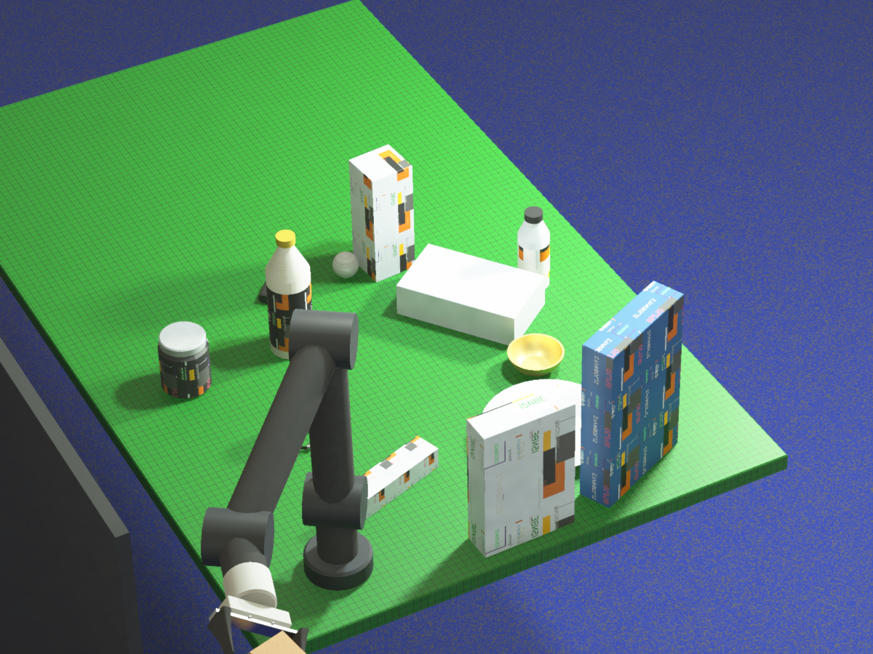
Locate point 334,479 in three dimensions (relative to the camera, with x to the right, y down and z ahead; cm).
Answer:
(-14.2, 21.3, 416.9)

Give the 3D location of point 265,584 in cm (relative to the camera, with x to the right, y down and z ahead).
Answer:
(-21.7, 32.8, 380.3)

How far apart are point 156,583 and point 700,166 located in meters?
1.649

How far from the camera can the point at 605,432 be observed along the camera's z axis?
432.2 cm

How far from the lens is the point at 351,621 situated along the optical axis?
166.87 inches

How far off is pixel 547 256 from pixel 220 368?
0.554 meters

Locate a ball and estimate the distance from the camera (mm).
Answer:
(345, 264), 4814 mm

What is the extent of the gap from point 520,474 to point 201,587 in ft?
4.317

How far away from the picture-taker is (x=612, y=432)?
4.317m

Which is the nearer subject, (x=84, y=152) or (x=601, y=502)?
(x=601, y=502)

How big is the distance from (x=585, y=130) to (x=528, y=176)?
21.0 centimetres

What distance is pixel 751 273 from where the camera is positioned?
6113 mm

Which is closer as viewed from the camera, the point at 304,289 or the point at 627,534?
the point at 304,289

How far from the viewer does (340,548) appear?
425.9 centimetres

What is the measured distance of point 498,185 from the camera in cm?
502.8

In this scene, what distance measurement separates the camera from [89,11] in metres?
6.907

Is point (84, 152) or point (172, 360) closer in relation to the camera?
point (172, 360)

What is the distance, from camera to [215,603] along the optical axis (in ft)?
17.729
